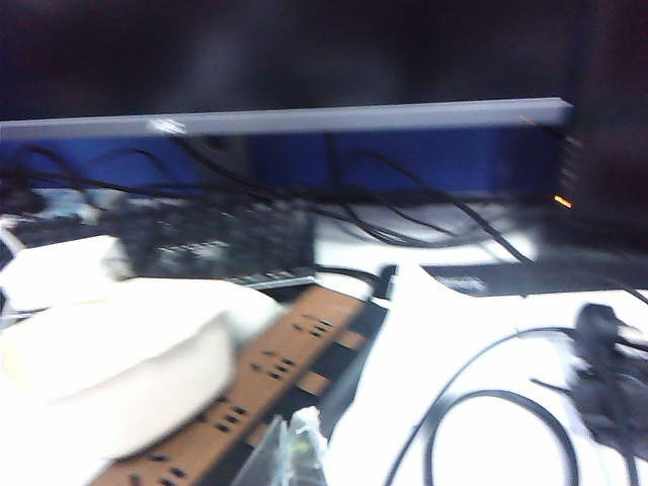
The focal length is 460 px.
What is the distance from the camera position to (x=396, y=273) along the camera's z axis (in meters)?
0.411

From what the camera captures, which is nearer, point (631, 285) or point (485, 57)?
point (485, 57)

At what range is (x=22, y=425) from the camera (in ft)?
0.974

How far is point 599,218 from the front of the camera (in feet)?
1.259

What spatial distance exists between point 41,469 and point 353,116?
0.311 meters

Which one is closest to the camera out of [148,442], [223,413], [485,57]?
[148,442]

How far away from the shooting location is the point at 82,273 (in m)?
0.332

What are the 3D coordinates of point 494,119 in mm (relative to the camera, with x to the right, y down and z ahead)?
(125, -92, 351)

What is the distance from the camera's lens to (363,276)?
41.6 cm

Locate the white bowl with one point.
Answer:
[122,353]

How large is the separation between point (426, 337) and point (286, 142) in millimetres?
308

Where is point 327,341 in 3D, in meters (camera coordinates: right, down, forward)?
(-0.001, 0.065, 0.298)

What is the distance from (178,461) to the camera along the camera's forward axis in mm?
224

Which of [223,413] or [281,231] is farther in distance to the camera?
[281,231]

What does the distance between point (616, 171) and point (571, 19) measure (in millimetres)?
121

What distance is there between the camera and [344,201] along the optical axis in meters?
0.539

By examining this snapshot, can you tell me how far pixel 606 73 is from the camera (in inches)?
12.74

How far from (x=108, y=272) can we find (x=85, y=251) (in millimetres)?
23
